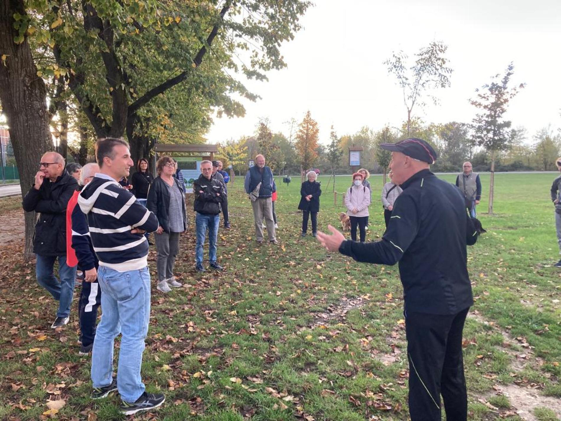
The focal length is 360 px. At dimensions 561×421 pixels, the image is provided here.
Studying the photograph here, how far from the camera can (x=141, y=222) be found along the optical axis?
282 centimetres

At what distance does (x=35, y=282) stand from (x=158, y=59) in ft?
24.4

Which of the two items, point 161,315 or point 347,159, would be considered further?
point 347,159

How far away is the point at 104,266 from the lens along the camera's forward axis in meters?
2.90

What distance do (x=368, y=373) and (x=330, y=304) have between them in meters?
2.03

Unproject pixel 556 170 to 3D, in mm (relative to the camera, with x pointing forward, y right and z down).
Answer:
(61531, 47546, -6978)

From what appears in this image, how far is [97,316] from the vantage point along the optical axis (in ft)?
17.0

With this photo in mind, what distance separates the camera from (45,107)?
6980mm

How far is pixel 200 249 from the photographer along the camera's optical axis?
24.2 feet

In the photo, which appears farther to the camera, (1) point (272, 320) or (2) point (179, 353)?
(1) point (272, 320)

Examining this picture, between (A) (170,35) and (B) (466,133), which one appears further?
(B) (466,133)

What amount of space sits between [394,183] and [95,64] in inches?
367

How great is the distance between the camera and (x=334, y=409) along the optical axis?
321 cm

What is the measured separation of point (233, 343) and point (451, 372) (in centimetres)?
266

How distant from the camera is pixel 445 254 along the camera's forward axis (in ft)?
7.48

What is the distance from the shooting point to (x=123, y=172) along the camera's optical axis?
2953mm

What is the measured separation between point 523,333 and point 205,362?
4122 millimetres

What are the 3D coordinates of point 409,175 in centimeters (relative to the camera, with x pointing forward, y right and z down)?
(248, 90, -24)

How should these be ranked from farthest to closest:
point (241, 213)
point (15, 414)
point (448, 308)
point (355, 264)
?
point (241, 213)
point (355, 264)
point (15, 414)
point (448, 308)

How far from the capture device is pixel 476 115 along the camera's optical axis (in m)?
14.8

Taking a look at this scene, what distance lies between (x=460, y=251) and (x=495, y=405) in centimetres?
197

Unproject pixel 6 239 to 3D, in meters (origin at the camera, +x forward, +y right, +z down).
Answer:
(10.79, -8.27, 0.88)

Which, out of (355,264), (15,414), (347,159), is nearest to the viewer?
(15,414)
